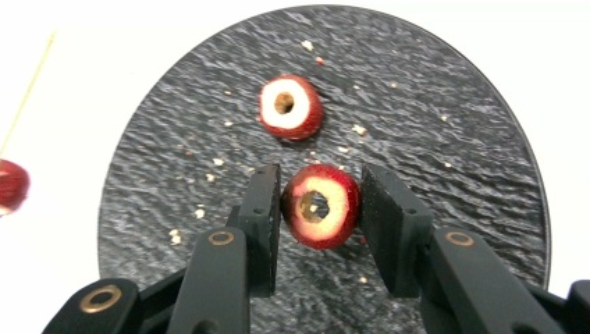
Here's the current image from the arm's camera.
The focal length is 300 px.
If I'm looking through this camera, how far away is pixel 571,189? Estimated at 12.6 cm.
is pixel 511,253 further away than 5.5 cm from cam yes
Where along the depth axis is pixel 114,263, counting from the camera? 16.1 cm from the camera.
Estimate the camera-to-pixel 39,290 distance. Estimated at 19.9 cm.
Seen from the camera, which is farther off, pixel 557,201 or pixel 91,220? My answer is pixel 91,220.
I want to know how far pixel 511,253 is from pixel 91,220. Close to 23.1 cm.
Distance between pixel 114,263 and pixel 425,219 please It comes to 16.1 cm.
